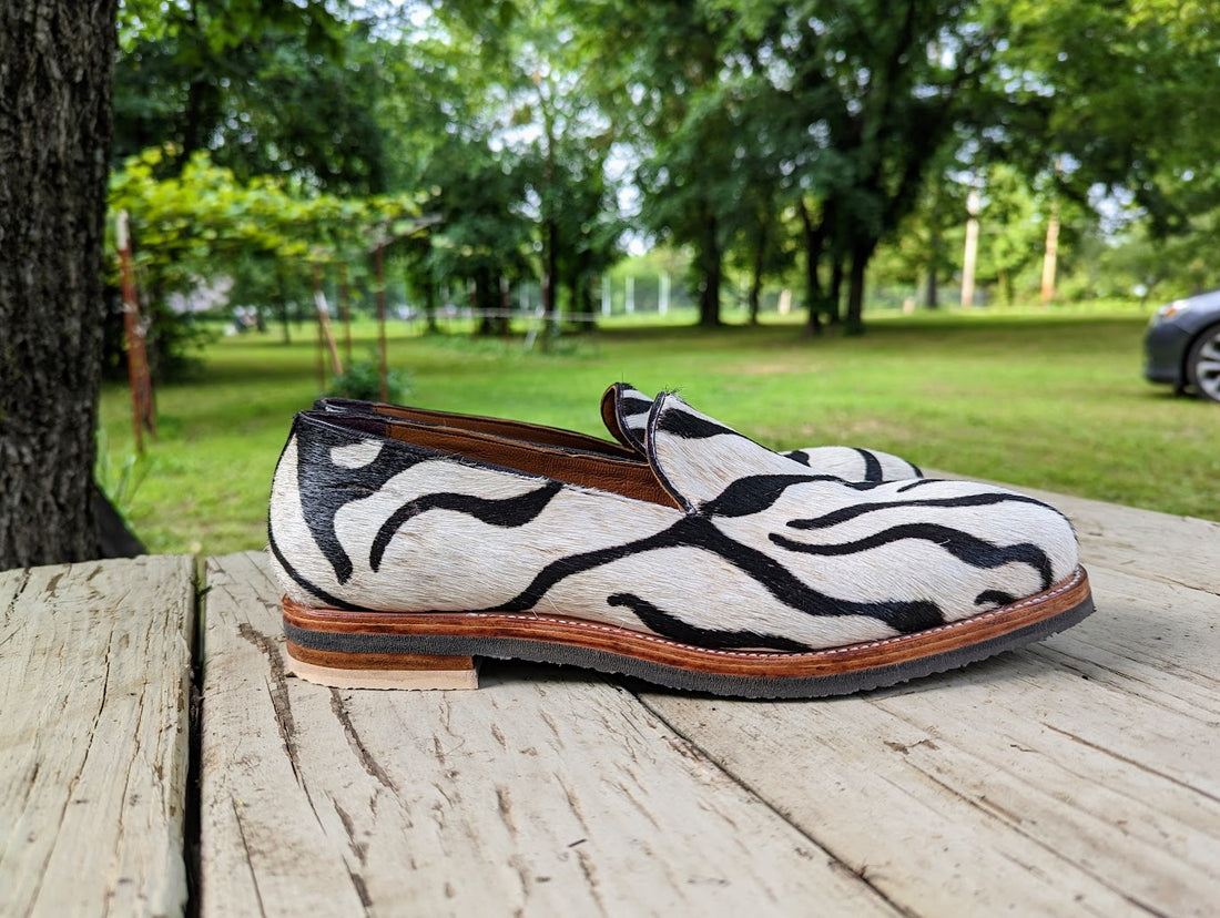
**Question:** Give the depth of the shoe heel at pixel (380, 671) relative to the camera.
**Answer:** The camera is 18.3 in from the shoe heel at pixel (380, 671).

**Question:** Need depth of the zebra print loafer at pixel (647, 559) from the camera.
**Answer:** That's 17.9 in.

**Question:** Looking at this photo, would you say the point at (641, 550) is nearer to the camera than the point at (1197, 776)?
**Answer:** No.

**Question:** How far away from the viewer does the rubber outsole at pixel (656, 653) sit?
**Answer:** I'd say 17.8 in.

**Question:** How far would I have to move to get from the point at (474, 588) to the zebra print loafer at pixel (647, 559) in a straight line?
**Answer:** About 2.5 in.

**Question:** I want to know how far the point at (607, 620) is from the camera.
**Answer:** It's roughly 18.1 in from the lens.

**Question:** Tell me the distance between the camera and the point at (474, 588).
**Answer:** Roughly 18.2 in from the viewpoint.

